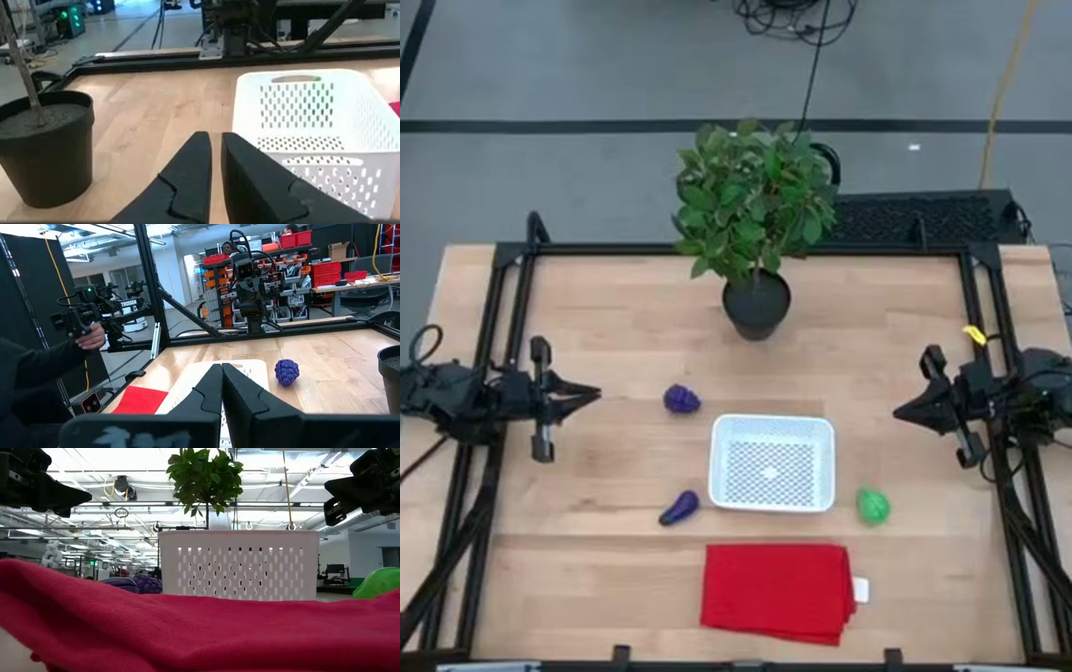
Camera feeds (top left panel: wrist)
Prompt: The gripper must shift which way to line up with the potted leafy plant at pixel column 39, row 146, left or right? Format: JSON
Response: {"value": "left"}

Prompt: Moving forward 300 mm along where it's aimed, does the hand stay short of the potted leafy plant at pixel column 39, row 146? Format: JSON
Response: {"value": false}

